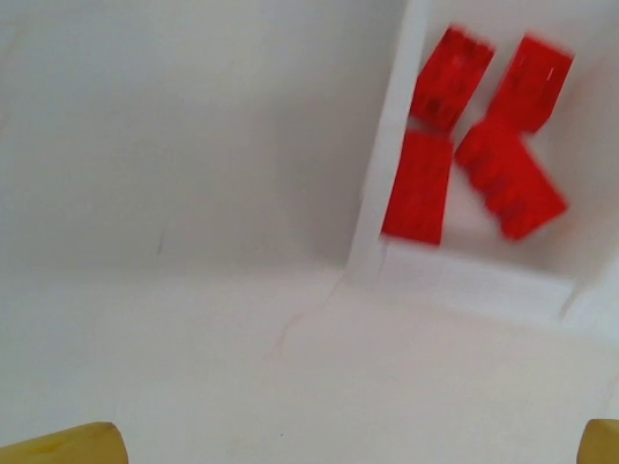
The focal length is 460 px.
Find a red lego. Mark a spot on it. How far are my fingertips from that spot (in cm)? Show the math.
Where the fingertips would meet: at (351, 445), depth ≈ 9.4 cm
Red lego: at (452, 74), depth ≈ 25.0 cm
Forward = object depth - fingertip depth = 25.0 - 9.4 = 15.6 cm
Right of the fingertips ≈ 5.9 cm
Down from the fingertips ≈ -14.7 cm
Straight-line distance = √(forward² + right² + down²) = √(15.6² + 5.9² + (-14.7)²) = 22.2 cm
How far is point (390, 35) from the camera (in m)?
0.283
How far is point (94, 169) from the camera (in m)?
0.247
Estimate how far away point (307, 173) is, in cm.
25.8
